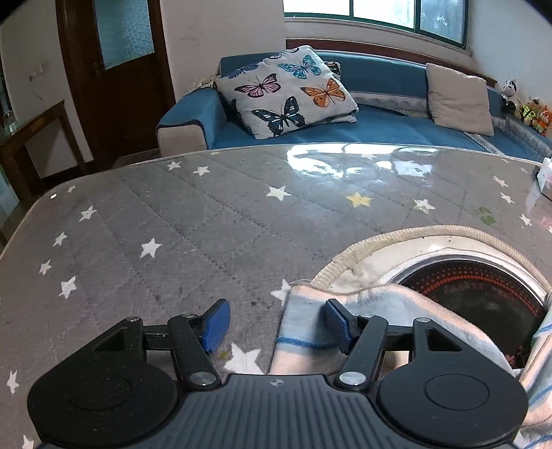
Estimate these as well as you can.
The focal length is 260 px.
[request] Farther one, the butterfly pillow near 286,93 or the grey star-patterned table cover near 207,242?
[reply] butterfly pillow
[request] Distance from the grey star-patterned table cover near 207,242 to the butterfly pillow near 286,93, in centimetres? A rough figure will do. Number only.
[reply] 115
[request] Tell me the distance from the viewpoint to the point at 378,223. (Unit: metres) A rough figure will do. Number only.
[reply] 0.23
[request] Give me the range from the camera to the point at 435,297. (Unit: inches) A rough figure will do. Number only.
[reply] 7
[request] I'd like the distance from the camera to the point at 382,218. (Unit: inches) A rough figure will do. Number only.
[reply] 9
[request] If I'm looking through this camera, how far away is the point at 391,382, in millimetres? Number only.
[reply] 58
